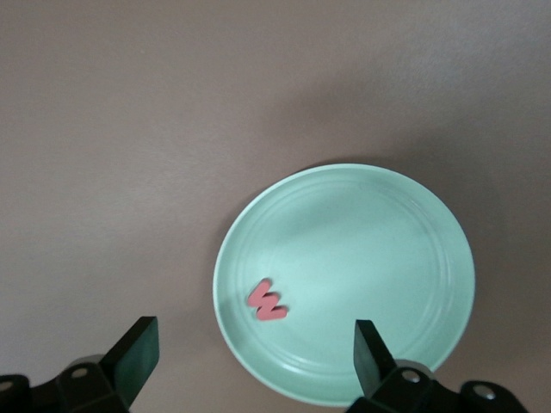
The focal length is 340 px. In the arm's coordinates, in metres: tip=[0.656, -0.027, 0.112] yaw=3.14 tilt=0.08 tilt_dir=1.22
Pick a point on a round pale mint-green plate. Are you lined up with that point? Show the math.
Round pale mint-green plate: pixel (353, 241)
Spot straight below the gripper: (269, 263)
Error right in the picture ≈ 0.069 m
Error up in the picture ≈ 0.018 m
Picture right, in the arm's axes = (cos(yaw), sin(yaw)) = (cos(3.14), sin(3.14)) = (-1.000, 0.002)
Picture up, in the arm's axes = (-sin(yaw), cos(yaw)) = (-0.002, -1.000)
Move = error right × picture right + error up × picture up = 0.069 × (-1.000, 0.002) + 0.018 × (-0.002, -1.000) = (-0.069, -0.018) m
Target = tip + move = (0.656, -0.027) + (-0.069, -0.018) = (0.587, -0.045) m
Length of the move = √((-0.069)² + (-0.018)²) = 0.071 m
Lined up (within 0.02 m)? 0.071 ≥ 0.02, so no
